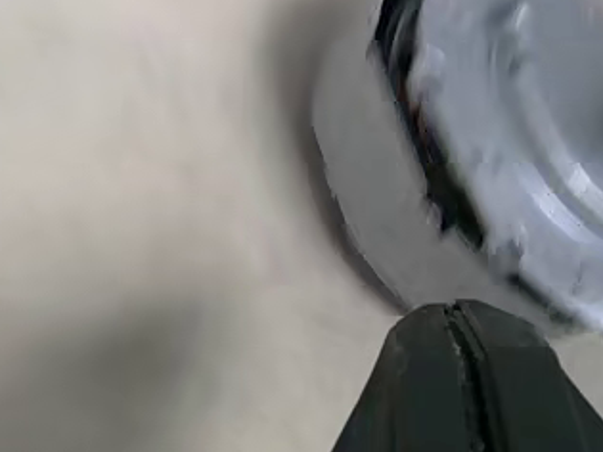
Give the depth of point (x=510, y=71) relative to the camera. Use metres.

0.154

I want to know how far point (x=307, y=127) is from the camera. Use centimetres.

18.3

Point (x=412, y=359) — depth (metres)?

0.075

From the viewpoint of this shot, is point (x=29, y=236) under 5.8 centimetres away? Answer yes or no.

no

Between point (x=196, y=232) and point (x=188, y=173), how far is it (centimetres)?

1.4

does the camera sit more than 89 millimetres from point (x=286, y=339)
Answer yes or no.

yes

